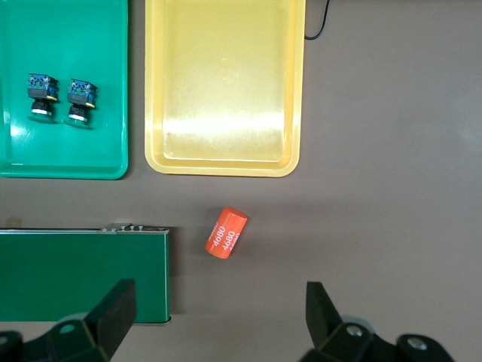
Query: What distance lies between the glossy yellow tray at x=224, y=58 and the tips of the gripper? Don't use digits.
Result: forty-four centimetres
